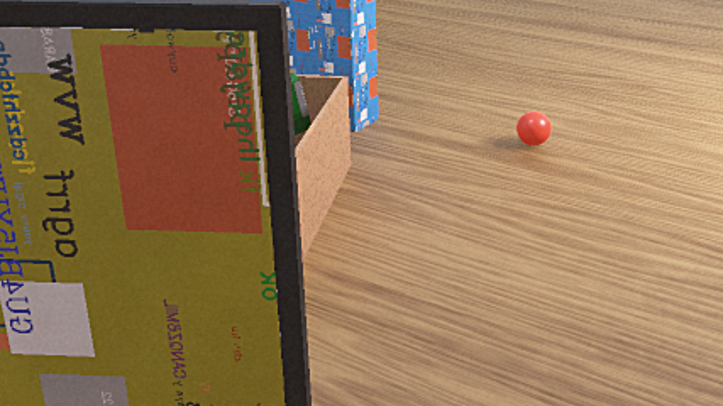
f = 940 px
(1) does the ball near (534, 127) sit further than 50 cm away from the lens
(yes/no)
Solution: yes
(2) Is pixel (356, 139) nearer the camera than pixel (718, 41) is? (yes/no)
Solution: yes
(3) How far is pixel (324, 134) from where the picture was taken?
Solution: about 105.5 cm
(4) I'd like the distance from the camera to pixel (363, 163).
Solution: about 121.8 cm
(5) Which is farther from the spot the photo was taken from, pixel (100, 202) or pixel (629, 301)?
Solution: pixel (629, 301)
